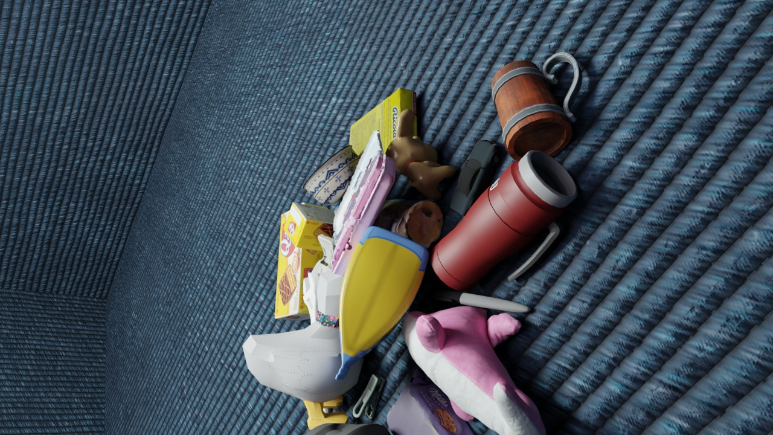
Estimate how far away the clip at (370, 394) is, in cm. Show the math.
Opposite edges: (372, 374), (360, 417)
Physical span ≈ 7.3 cm
Span in the image = √((372 − 360)² + (417 − 374)²) = 45 px
Focal length ≈ 550 px
Depth = focal length × physical span / span in the image = 550 × 7.3 / 45 = 89.2 cm
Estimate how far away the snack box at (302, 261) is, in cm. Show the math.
Opposite edges: (308, 203), (298, 319)
Physical span ≈ 24.4 cm
Span in the image = √((308 − 298)² + (319 − 203)²) = 116 px
Depth = focal length × physical span / span in the image = 550 × 24.4 / 116 = 115.7 cm
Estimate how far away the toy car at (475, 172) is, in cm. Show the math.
Opposite edges: (492, 142), (454, 211)
Physical span ≈ 11.2 cm
Span in the image = √((492 − 454)² + (211 − 142)²) = 79 px
Depth = focal length × physical span / span in the image = 550 × 11.2 / 79 = 78.0 cm
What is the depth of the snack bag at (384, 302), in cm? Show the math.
Opposite edges: (401, 236), (339, 379)
Physical span ≈ 22.3 cm
Span in the image = √((401 − 339)² + (379 − 236)²) = 156 px
Depth = focal length × physical span / span in the image = 550 × 22.3 / 156 = 78.6 cm
